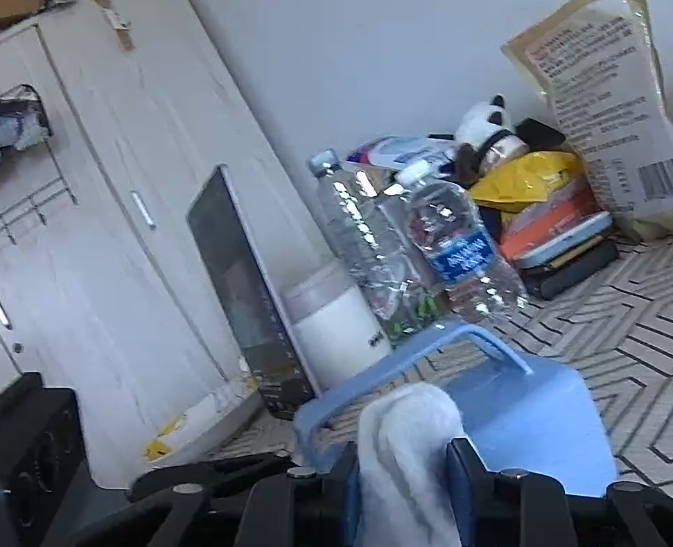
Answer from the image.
Q1. Of the laptop at pixel 247,286 and the spot at 156,280, which sits deeper in the scene?
A1. The spot at 156,280

Q2. Give me the range from the camera to the white cupboard at pixel 87,189.
A2. About 101.9cm

Q3. please estimate depth for the spot at 169,274
A3. About 108.3cm

Q4. The white cloth at pixel 413,480 vs the container at pixel 524,425, which is nearer the lens?
A4. The white cloth

Q5. Is the spot at 296,236 more distant from the camera than 90cm?
A5. Yes

